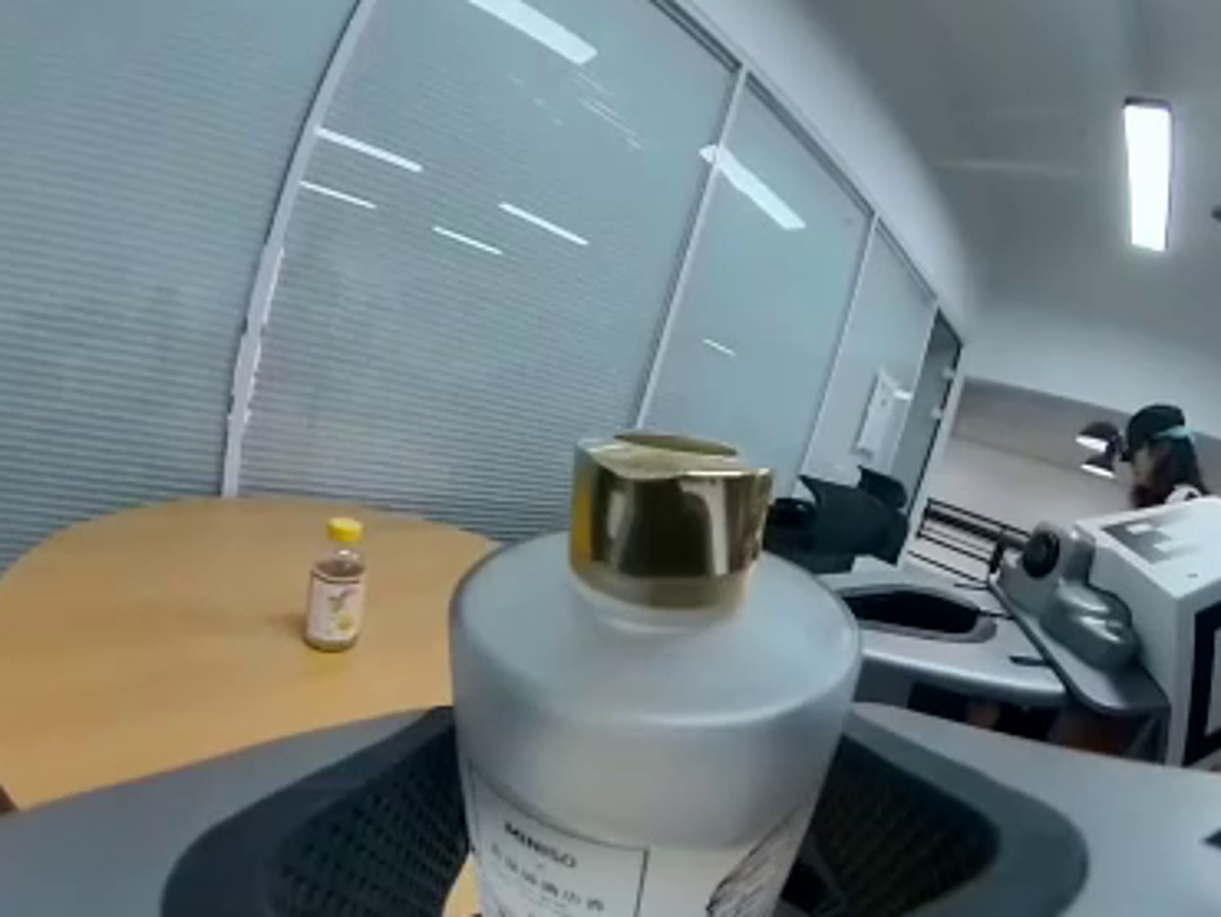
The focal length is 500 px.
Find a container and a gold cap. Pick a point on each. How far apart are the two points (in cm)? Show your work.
Container: at (338, 575), depth: about 55.0 cm
Gold cap: at (668, 512), depth: about 6.1 cm
Difference across the image: about 39.7 cm
Depth difference = 55.0 - 6.1 = 48.9 cm
Distance = sqrt(difference across the image^2 + depth difference^2) = sqrt(39.7^2 + 48.9^2) = 63.0 cm
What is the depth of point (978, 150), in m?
2.572
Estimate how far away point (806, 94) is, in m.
1.657
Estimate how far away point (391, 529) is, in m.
1.015
